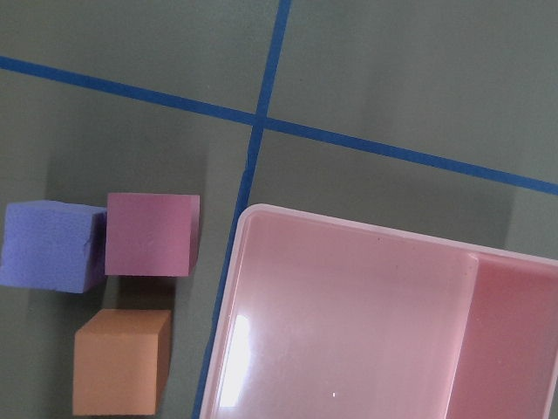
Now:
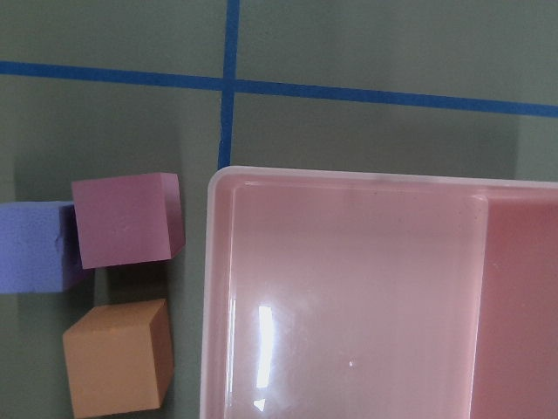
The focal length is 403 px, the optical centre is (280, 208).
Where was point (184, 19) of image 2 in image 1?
[228, 56]
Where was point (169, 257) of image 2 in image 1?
[186, 274]
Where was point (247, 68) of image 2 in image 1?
[278, 108]
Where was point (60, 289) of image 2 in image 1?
[81, 290]
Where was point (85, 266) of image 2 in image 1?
[107, 272]
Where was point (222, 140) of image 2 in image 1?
[246, 170]
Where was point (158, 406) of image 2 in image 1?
[153, 412]
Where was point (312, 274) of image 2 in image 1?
[310, 306]
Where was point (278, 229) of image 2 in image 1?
[285, 259]
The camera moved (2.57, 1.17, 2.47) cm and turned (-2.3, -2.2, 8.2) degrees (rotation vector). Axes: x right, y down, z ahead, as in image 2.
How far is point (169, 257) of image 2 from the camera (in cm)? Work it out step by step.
In image 1: (186, 274)
Lens distortion: small
Without the rotation = (186, 274) rotated by (2.3, 2.2, -8.2) degrees = (212, 269)
Shift in x = 212 - 169 = 43 px
Pixels from centre = 212 - 280 = -68 px
Depth = (focal length × move right - pixels from centre × move ahead) / shift = (403 × 2.57 - (-68) × 2.47) / 43 = (1035.71 - (-167.96)) / 43 = 1203.67 / 43 = 28.0 cm
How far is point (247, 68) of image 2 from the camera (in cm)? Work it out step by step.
In image 1: (278, 108)
Lens distortion: small
Without the rotation = (278, 108) rotated by (2.3, 2.2, -8.2) degrees = (278, 91)
Shift in x = 278 - 247 = 31 px
Pixels from centre = 278 - 280 = -2 px
Depth = (focal length × move right - pixels from centre × move ahead) / shift = (403 × 2.57 - (-2) × 2.47) / 31 = (1035.71 - (-4.94)) / 31 = 1040.65 / 31 = 33.6 cm
